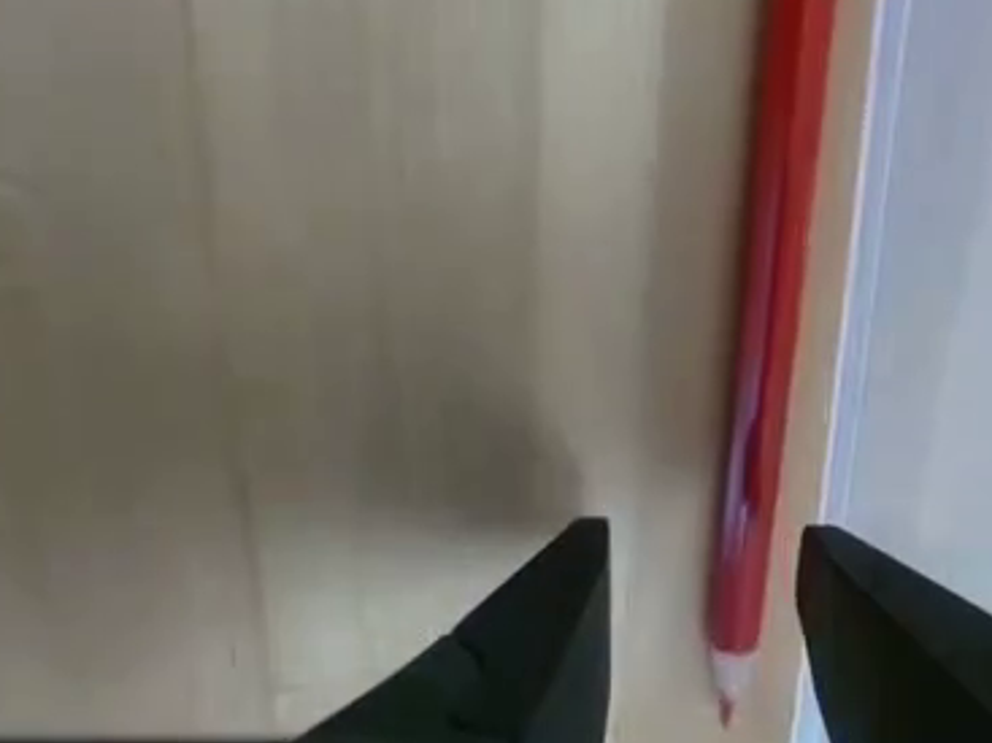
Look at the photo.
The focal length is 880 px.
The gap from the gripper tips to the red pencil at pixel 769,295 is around 0.036 metres.
